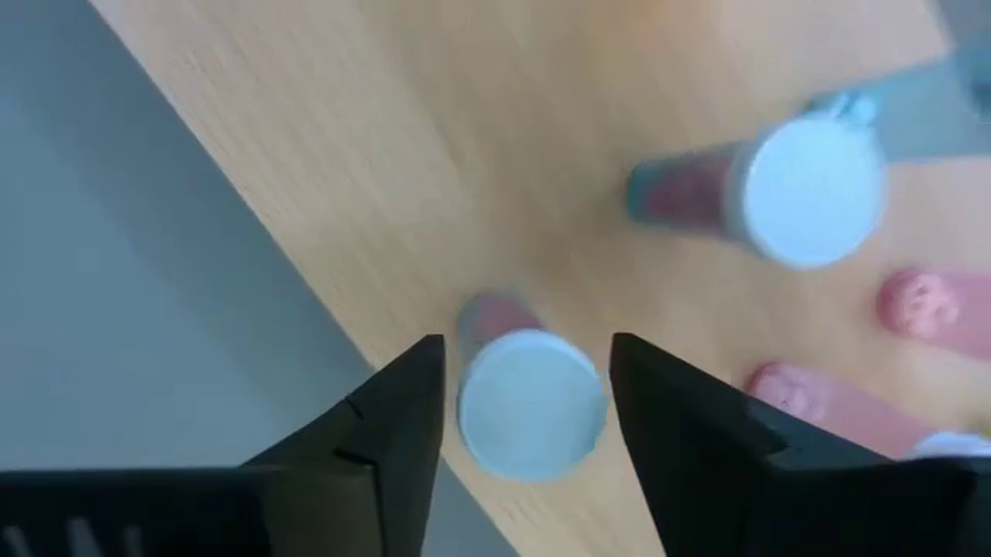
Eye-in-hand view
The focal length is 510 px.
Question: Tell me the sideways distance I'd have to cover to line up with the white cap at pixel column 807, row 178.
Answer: right: 0.045 metres

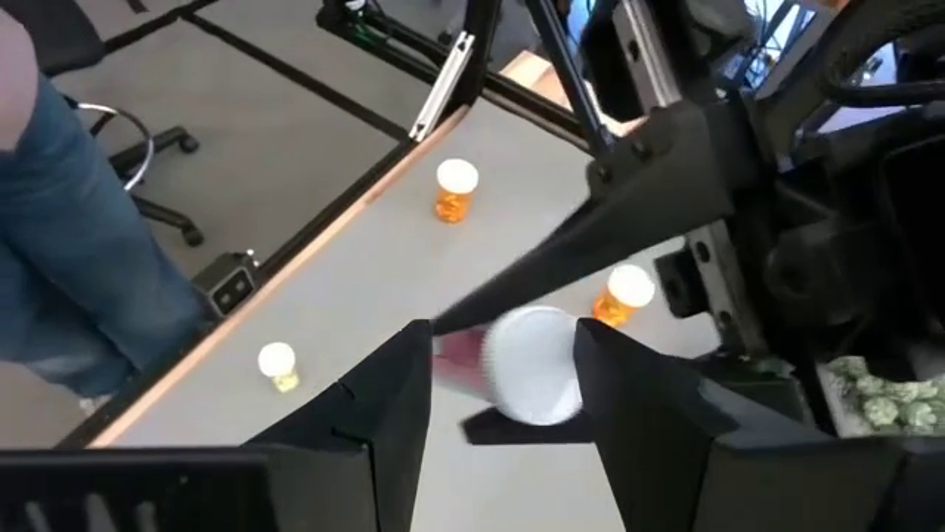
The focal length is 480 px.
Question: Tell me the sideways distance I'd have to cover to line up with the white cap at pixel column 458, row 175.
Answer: left: 0.021 metres

